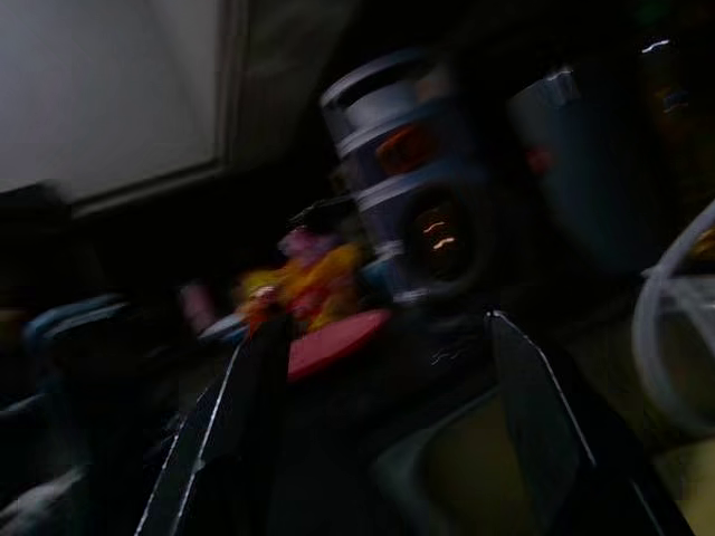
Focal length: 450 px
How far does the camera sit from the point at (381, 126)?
About 71.8 cm.
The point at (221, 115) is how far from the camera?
About 122.6 cm.
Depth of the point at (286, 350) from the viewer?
About 10.0 cm.
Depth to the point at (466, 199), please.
About 52.1 cm.
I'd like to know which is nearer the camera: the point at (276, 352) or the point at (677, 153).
The point at (276, 352).
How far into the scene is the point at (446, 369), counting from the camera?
About 42.9 cm.
